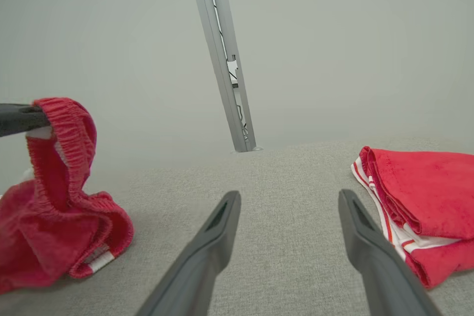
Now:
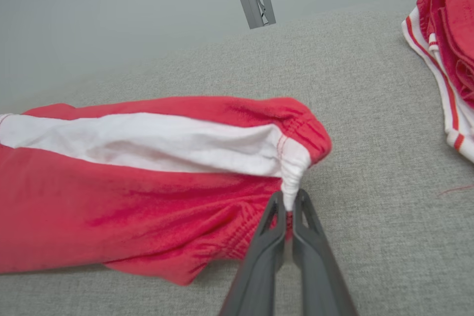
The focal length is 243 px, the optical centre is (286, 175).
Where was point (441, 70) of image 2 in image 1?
[378, 199]
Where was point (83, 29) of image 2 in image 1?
hidden
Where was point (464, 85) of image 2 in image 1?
[392, 211]
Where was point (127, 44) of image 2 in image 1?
[122, 148]
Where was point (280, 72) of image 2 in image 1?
[269, 193]
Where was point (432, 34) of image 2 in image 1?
[370, 176]
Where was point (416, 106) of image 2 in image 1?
hidden
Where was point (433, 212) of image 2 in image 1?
hidden
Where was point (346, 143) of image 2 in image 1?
[321, 249]
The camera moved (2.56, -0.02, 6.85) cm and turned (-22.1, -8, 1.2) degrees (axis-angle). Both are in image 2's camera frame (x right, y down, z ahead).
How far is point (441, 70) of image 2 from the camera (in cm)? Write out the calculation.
Match in image 1: (378, 199)
Lens distortion: small
Without the rotation = (378, 199) rotated by (22.1, 8, -1.2) degrees = (424, 99)
Disparity in y = 99 - 70 = 29 px
Pixels from centre = 99 - 175 = -76 px
Depth = (focal length * move down - pixels from centre * move ahead) / disparity = (243 * (-0.02) - (-76) * 6.85) / 29 = (-4.86 - (-520.6)) / 29 = 515.74 / 29 = 17.8 cm
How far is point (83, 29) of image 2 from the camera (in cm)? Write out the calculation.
Match in image 1: hidden, so can't triangulate
Depth ≈ 60.1 cm
